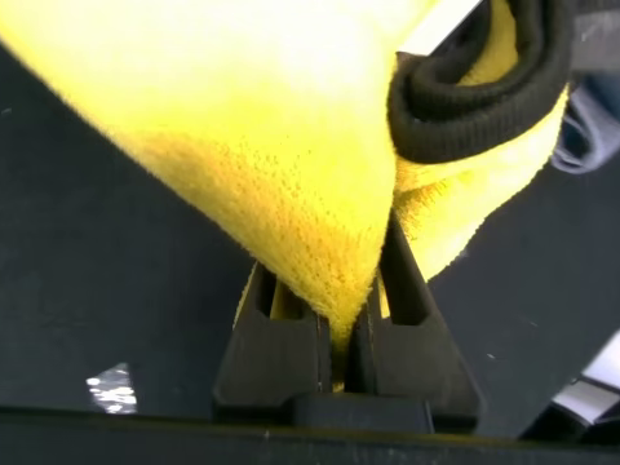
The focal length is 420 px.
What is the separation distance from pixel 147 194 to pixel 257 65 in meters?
0.139

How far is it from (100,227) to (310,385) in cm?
15.3

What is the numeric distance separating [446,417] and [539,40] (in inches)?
3.14

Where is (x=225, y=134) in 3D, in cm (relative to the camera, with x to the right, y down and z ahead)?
(-1.6, -1.9, 7.9)

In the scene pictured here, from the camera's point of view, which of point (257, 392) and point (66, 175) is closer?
point (257, 392)

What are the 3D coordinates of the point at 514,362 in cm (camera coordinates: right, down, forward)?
(16.3, 10.4, 34.3)

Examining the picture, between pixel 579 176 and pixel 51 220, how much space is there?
40.5cm

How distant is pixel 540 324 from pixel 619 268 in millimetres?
127

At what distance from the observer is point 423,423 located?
0.068 m

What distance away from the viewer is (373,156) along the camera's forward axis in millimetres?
86

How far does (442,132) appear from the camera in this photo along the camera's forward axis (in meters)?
0.091

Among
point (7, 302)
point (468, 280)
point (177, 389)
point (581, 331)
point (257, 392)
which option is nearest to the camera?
point (257, 392)

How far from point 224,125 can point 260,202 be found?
0.016 metres

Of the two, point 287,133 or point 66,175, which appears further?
point 66,175

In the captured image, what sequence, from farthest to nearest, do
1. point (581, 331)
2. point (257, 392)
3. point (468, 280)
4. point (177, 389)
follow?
point (581, 331) > point (468, 280) > point (177, 389) > point (257, 392)

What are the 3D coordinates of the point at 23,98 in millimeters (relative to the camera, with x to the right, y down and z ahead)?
(-125, -58, 172)

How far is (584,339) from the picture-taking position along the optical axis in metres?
0.390

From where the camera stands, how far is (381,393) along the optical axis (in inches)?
2.93

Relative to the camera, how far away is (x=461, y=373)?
0.079m

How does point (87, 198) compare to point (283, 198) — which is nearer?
point (283, 198)

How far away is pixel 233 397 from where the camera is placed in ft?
0.230

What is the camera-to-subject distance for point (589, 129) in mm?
301

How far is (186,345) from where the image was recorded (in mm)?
209
